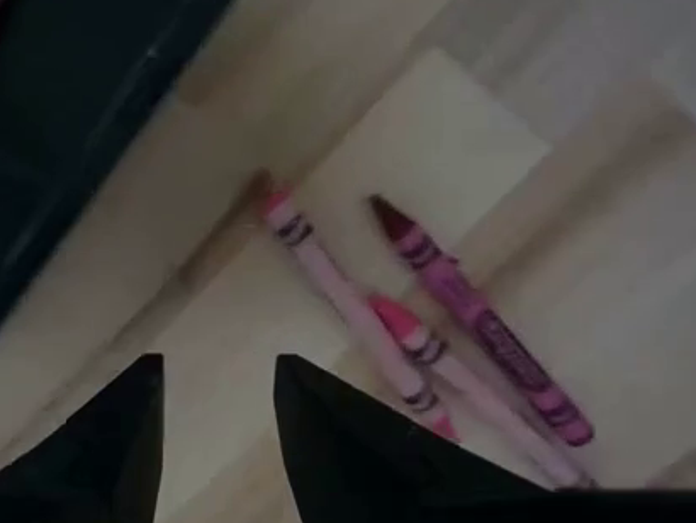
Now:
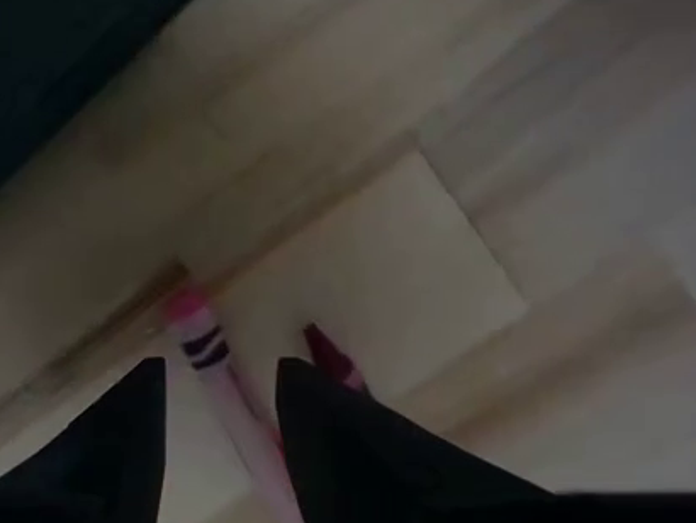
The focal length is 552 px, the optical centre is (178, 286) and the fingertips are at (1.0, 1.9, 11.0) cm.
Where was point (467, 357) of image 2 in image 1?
[507, 198]
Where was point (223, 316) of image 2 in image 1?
[303, 204]
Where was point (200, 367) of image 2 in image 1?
[293, 244]
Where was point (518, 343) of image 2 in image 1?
[547, 179]
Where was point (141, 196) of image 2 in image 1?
[225, 124]
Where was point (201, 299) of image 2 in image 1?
[284, 193]
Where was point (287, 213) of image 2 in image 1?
[340, 112]
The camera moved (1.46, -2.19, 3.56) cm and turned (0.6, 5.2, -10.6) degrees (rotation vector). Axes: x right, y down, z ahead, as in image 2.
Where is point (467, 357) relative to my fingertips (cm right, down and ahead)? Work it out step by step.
In image 1: (507, 198)
Lens distortion: small
With the camera's turn undone = (507, 198) rotated by (-0.6, -5.2, 10.6) degrees = (452, 262)
Disparity in y = 262 - 357 = -95 px
Pixels from centre = 262 - 286 = -24 px
Depth = (focal length * move down - pixels from centre * move ahead) / disparity = (552 * (-2.19) - (-24) * 3.56) / (-95) = (-1208.88 - (-85.44)) / (-95) = -1123.44 / (-95) = 11.8 cm
Right of the camera = (x - centre x) * depth / focal length = (467 - 178) * 11.8 / 552 = 6.2 cm
Down from the camera = (y - centre y) * depth / focal length = (357 - 286) * 11.8 / 552 = 1.5 cm
From the fingertips = (right, down, depth) - fingertips = (6.2, 1.5, 11.8) - (1.0, 1.9, 11.0) = (5.2, -0.4, 0.8) cm
Between the fingers? no
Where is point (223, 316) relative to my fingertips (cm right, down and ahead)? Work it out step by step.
In image 1: (303, 204)
Lens distortion: small
With the camera's turn undone = (303, 204) rotated by (-0.6, -5.2, 10.6) degrees = (263, 231)
Disparity in y = 231 - 316 = -85 px
Pixels from centre = 231 - 286 = -55 px
Depth = (focal length * move down - pixels from centre * move ahead) / disparity = (552 * (-2.19) - (-55) * 3.56) / (-85) = (-1208.88 - (-195.8)) / (-85) = -1013.08 / (-85) = 11.9 cm
Right of the camera = (x - centre x) * depth / focal length = (223 - 178) * 11.9 / 552 = 1.0 cm
Down from the camera = (y - centre y) * depth / focal length = (316 - 286) * 11.9 / 552 = 0.6 cm
From the fingertips = (right, down, depth) - fingertips = (1.0, 0.6, 11.9) - (1.0, 1.9, 11.0) = (0.0, -1.3, 0.9) cm
Between the fingers? maybe
